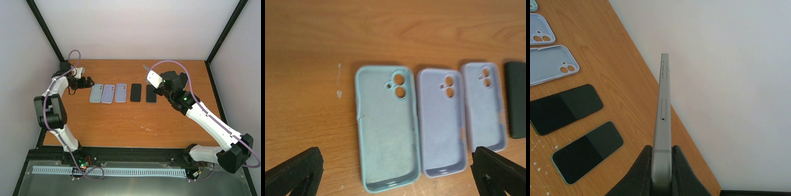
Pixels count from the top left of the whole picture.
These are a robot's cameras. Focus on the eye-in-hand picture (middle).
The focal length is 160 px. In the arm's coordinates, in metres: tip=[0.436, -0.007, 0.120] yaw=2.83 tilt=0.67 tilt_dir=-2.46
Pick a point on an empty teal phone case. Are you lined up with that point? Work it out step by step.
Empty teal phone case: pixel (387, 126)
Spot straight below the gripper: (362, 136)
Error right in the picture: about 0.032 m
Error up in the picture: about 0.011 m
Picture right, in the arm's axes = (cos(yaw), sin(yaw)) = (cos(2.83), sin(2.83)) = (-0.952, 0.307)
Picture up, in the arm's axes = (-sin(yaw), cos(yaw)) = (-0.307, -0.952)
Move = error right * picture right + error up * picture up = 0.032 * (-0.952, 0.307) + 0.011 * (-0.307, -0.952) = (-0.034, -0.001) m
New position = tip + move = (0.436, -0.007) + (-0.034, -0.001) = (0.402, -0.008) m
Length of the move = sqrt((-0.034)^2 + (-0.001)^2) = 0.034 m
Lined up (within 0.02 m)? 0.034 >= 0.02, so no
